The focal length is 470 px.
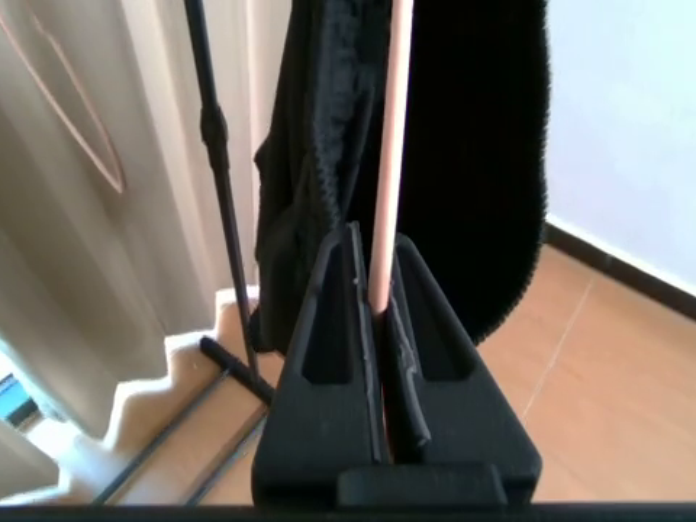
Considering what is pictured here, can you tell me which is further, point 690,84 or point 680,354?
point 680,354

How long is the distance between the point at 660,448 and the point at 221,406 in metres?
1.107

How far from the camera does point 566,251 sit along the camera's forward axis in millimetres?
1589

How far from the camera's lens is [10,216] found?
0.664 metres

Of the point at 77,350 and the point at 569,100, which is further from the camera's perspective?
the point at 569,100

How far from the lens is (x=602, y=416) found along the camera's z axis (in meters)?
1.249

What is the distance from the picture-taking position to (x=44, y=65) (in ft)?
1.921

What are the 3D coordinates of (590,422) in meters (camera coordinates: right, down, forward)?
(0.627, 0.419, 1.235)

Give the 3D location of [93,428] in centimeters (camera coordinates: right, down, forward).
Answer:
(-56.6, 37.2, 102.4)

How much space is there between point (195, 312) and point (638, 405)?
46.89 inches

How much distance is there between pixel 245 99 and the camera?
0.917m

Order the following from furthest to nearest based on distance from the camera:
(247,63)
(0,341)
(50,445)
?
(50,445), (247,63), (0,341)

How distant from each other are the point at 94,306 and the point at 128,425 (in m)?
0.392

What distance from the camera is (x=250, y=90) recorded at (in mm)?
919

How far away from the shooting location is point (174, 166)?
0.854 meters

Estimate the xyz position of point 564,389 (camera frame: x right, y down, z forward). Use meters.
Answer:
(0.586, 0.348, 1.292)

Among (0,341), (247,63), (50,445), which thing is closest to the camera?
(0,341)

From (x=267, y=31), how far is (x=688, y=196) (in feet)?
3.739

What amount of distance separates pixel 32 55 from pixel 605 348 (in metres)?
1.487

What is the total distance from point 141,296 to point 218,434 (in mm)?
387

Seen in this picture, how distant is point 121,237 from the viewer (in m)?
0.869

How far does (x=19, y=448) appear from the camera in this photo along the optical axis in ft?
2.882

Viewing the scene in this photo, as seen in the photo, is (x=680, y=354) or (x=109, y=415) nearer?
(x=109, y=415)
